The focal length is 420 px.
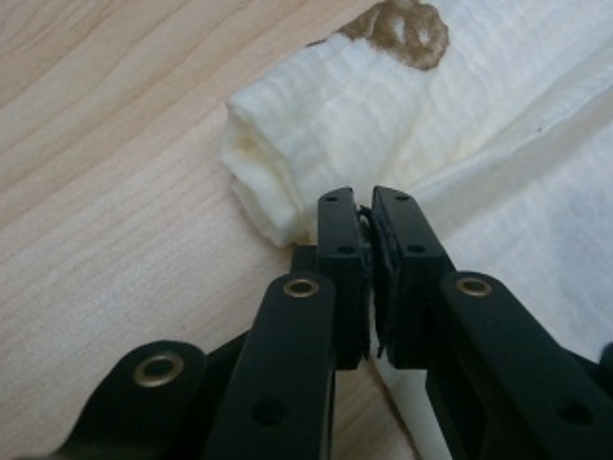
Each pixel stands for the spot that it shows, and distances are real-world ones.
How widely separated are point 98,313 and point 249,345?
6.3 centimetres

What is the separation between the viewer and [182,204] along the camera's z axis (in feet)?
0.392

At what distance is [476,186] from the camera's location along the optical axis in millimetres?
113

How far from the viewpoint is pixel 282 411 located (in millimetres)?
52

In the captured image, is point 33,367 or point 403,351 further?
point 33,367

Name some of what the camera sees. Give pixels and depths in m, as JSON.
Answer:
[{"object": "fabric", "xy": [464, 163], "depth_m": 0.113}]

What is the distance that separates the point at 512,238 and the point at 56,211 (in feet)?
0.420

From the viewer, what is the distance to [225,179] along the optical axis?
4.82 inches

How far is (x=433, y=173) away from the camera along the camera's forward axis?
4.57 inches

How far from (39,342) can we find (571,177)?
0.155 meters

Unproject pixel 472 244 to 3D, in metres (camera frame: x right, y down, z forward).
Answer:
(0.045, 0.004, 0.110)

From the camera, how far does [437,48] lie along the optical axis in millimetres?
142

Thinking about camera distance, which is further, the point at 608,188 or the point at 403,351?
the point at 608,188

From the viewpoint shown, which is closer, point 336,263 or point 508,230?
point 336,263

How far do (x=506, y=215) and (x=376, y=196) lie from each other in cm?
4.6

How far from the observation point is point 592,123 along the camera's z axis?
13.2 cm

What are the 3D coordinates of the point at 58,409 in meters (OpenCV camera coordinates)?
(-0.057, 0.041, 0.099)

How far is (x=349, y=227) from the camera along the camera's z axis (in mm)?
90
